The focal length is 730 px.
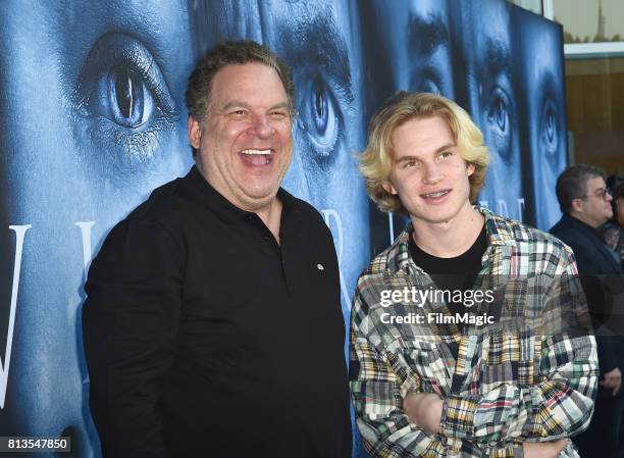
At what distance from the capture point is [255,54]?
66.7 inches

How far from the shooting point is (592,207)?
10.7 ft

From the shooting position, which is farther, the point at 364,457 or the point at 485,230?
the point at 364,457

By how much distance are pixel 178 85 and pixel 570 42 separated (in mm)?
2940

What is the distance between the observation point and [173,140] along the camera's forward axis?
85.1 inches

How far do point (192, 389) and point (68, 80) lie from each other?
3.04ft

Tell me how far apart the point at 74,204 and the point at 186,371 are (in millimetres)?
685

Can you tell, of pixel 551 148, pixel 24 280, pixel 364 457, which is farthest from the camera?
pixel 551 148

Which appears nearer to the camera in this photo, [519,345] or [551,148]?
[519,345]

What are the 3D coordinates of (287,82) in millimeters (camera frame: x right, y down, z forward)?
(-61, -356, 1760)

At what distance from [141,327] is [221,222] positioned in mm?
303

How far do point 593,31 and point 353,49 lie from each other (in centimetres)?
214

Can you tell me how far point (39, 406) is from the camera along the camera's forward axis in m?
1.91

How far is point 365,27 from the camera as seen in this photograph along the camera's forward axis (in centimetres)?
272

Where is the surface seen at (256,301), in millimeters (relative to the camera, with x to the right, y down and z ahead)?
(-119, 155, 1560)

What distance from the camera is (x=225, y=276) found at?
60.7 inches

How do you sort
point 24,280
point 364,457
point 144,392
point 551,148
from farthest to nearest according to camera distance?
point 551,148, point 364,457, point 24,280, point 144,392

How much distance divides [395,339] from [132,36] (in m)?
1.15

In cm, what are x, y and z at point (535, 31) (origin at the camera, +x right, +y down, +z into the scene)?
(119, -105, 385)

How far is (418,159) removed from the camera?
167cm

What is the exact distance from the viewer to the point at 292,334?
1.60 meters

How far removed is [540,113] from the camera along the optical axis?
388cm

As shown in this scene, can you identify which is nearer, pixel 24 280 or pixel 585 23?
pixel 24 280
